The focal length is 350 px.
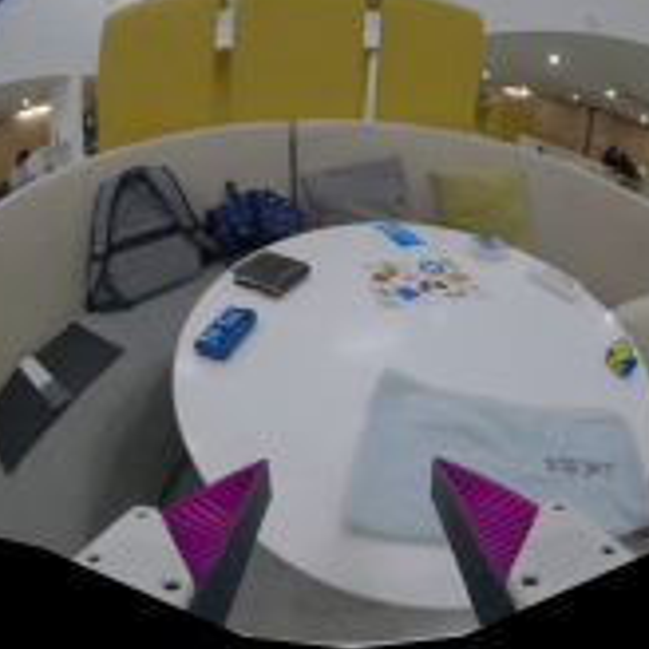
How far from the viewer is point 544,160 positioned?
3.680 feet

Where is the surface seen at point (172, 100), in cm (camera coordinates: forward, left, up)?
(109.3, 64.8, 91.9)

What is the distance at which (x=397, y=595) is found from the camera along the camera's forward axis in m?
0.218

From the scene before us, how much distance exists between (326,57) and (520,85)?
25.637 feet

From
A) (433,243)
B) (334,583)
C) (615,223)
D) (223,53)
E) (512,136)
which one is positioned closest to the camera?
(334,583)

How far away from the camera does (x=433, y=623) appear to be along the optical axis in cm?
62.6

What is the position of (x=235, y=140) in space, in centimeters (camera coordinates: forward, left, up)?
(116.2, 35.2, 70.3)

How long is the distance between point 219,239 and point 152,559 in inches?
45.64

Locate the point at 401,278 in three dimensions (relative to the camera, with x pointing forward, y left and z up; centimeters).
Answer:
(62.8, -14.2, 8.5)

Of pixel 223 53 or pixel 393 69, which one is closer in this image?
pixel 223 53

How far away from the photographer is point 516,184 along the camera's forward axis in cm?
120.4

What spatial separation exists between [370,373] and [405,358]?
60 millimetres

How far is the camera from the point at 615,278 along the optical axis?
3.422 ft

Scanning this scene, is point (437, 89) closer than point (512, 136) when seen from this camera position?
Yes

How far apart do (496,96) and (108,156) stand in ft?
28.739

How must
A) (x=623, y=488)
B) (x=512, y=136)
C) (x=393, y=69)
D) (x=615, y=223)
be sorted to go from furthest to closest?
1. (x=512, y=136)
2. (x=393, y=69)
3. (x=615, y=223)
4. (x=623, y=488)

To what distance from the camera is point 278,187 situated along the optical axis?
52.94 inches

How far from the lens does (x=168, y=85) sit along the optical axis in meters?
1.043

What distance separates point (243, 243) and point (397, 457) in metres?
1.012

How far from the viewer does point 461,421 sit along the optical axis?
1.183 ft

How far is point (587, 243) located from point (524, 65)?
6563 millimetres

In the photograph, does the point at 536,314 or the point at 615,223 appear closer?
the point at 536,314

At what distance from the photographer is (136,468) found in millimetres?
687
